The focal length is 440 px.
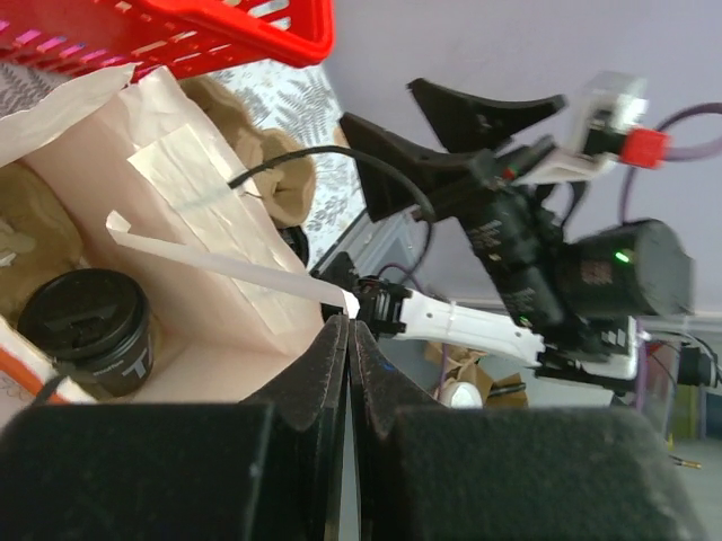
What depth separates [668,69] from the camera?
51.4cm

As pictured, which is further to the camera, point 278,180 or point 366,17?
point 366,17

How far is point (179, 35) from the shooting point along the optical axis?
0.300 m

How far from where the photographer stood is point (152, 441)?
0.032 m

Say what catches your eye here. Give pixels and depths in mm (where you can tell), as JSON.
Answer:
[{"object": "takeout coffee", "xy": [84, 327], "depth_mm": 320}, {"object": "thin white stick", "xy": [226, 260]}]

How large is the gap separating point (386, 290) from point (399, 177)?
0.929 feet

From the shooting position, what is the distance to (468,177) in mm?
265

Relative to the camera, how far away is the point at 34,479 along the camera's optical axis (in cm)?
3.0

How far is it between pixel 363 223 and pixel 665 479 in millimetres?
745

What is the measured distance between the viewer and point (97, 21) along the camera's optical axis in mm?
275

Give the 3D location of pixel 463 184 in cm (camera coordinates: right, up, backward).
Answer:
(6.8, 5.5, -27.1)

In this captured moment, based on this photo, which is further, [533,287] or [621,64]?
[621,64]

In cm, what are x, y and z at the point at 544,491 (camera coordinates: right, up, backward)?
(1.3, -1.5, -3.0)

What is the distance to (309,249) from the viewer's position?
66.3 cm

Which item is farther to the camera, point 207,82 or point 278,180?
point 278,180

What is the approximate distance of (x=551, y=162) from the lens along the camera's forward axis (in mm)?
271

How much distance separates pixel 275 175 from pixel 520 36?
362mm

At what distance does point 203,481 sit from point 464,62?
27.01 inches
